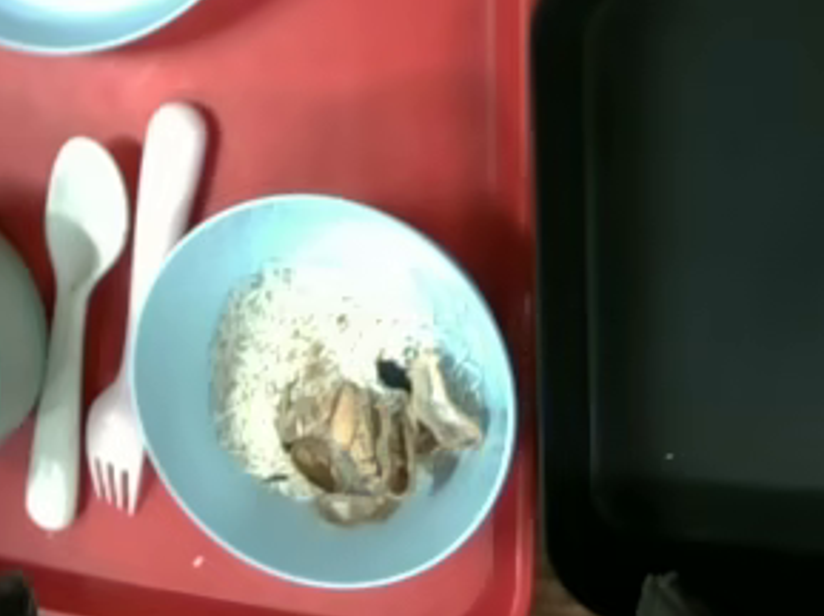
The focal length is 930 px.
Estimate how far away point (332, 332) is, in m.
0.297
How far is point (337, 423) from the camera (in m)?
0.295
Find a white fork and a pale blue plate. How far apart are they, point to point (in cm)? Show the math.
White fork: pixel (175, 132), depth: about 31.2 cm
Pale blue plate: pixel (295, 232), depth: about 27.7 cm
Gap across the image: about 5.5 cm
Depth gap = 31.2 - 27.7 = 3.5 cm
Distance = sqrt(gap across the image^2 + depth gap^2) = sqrt(5.5^2 + 3.5^2) = 6.5 cm
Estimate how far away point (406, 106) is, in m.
0.290
